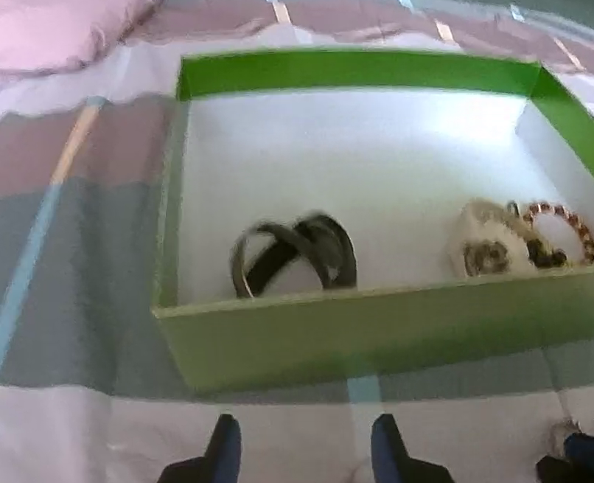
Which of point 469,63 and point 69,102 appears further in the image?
point 69,102

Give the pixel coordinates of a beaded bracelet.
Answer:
(562, 231)

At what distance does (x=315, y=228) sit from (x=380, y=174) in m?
0.096

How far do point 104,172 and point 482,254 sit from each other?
261mm

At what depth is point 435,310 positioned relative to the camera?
0.173 metres

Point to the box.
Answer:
(415, 323)

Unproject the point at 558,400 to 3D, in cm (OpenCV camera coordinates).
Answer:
(14.0, 7.9, 20.1)

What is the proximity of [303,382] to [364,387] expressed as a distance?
0.030 metres

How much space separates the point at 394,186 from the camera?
0.996ft

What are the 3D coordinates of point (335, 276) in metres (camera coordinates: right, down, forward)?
(0.020, 0.018, 0.236)

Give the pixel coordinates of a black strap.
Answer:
(297, 264)

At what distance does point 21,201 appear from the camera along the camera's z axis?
29.7cm

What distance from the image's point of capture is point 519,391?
20.5 cm

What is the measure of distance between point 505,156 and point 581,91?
23.8 cm

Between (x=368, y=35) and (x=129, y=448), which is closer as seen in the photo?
(x=129, y=448)

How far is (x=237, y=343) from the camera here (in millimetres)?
171

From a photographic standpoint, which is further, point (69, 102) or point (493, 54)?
point (493, 54)

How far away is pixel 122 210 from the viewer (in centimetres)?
28.7

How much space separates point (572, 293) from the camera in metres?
0.180

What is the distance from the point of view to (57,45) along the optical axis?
0.411m
